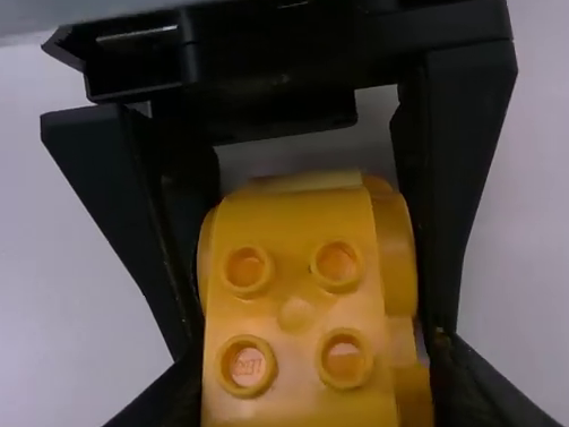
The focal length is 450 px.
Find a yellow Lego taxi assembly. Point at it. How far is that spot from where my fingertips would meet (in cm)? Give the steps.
Where the fingertips would meet: at (330, 355), depth ≈ 9.5 cm
Yellow Lego taxi assembly: at (294, 344), depth ≈ 7.9 cm
Forward = object depth - fingertip depth = 7.9 - 9.5 = -1.6 cm
Right of the fingertips ≈ -0.7 cm
Down from the fingertips ≈ -0.7 cm
Straight-line distance = √(forward² + right² + down²) = √((-1.6)² + (-0.7)² + (-0.7)²) = 1.9 cm
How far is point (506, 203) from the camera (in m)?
0.145
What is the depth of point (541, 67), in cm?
17.0
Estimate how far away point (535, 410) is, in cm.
6.1
